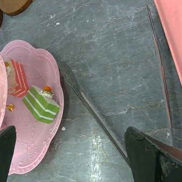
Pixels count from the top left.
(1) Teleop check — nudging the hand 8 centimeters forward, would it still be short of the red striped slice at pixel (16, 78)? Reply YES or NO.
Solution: YES
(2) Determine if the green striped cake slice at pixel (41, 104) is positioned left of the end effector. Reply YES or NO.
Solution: YES
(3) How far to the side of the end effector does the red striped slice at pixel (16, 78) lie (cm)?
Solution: left by 9.6 centimeters
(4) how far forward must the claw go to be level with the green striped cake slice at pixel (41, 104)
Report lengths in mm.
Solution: 115 millimeters
